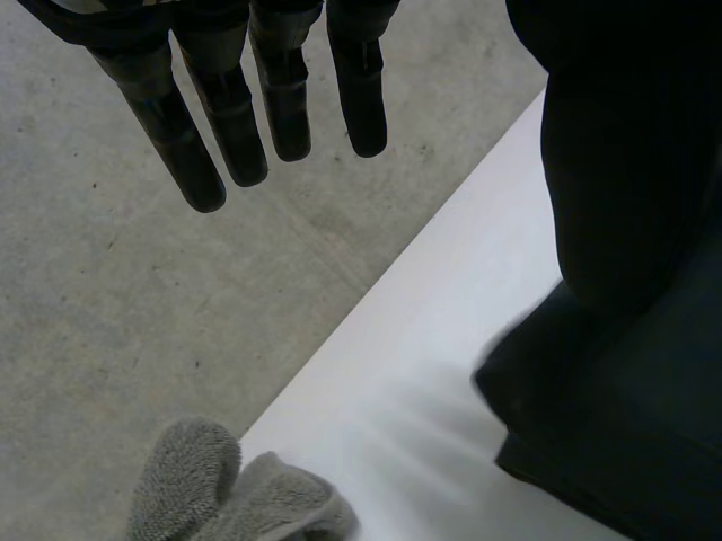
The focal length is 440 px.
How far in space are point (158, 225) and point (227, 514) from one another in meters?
0.366

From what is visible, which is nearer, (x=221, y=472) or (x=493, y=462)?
(x=493, y=462)

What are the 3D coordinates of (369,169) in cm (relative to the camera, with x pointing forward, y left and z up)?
(60.7, -1.0, 14.4)

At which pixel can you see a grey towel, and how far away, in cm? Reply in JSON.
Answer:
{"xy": [226, 490], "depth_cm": 25.5}

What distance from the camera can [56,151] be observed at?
0.471 meters

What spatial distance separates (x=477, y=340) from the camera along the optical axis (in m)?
0.310

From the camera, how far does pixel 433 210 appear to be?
64.2cm

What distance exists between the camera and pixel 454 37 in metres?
0.663

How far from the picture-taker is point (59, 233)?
18.52 inches

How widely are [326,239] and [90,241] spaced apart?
0.270 meters

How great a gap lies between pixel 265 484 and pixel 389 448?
89mm

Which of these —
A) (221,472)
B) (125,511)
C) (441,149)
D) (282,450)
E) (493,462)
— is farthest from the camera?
(441,149)

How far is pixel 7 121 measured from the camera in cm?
45.6

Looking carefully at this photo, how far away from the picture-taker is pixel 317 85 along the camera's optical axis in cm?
58.2

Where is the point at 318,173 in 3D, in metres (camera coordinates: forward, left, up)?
(0.580, 0.057, 0.133)

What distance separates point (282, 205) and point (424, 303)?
0.240m

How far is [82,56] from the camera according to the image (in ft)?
1.584

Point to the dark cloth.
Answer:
(632, 282)

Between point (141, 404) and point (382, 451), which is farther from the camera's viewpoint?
point (141, 404)
